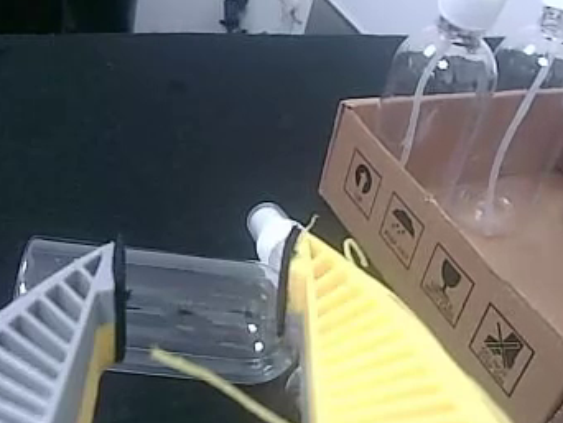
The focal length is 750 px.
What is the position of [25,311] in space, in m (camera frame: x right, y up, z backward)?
(-0.036, -0.014, -0.105)

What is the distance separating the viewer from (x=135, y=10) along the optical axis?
169.0 centimetres

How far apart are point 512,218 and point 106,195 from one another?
7.86 inches

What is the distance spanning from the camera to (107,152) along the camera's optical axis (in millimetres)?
358

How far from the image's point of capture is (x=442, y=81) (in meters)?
0.308

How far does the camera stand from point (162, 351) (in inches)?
10.83

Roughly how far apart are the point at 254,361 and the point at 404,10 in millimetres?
1015

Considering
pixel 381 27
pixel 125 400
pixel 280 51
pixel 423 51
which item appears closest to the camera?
pixel 125 400

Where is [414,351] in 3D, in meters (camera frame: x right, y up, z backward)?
(0.017, -0.018, -0.104)

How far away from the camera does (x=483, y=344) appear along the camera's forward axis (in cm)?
28.3

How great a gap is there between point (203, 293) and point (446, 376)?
0.686ft

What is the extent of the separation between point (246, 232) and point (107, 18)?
5.080 feet

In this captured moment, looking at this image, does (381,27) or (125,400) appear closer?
(125,400)

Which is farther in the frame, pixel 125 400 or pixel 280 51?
pixel 280 51

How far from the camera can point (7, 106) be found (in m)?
0.371

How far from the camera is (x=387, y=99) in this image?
1.066 ft

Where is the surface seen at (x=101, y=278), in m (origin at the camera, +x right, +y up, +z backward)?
(-0.028, -0.011, -0.116)

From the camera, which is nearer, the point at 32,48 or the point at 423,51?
the point at 423,51

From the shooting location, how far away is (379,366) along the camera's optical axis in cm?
10.2

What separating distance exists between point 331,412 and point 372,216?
242mm

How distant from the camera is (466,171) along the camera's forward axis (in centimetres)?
34.8

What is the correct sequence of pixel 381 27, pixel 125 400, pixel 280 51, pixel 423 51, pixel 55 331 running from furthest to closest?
pixel 381 27, pixel 280 51, pixel 423 51, pixel 125 400, pixel 55 331

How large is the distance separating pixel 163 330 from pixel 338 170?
118 millimetres
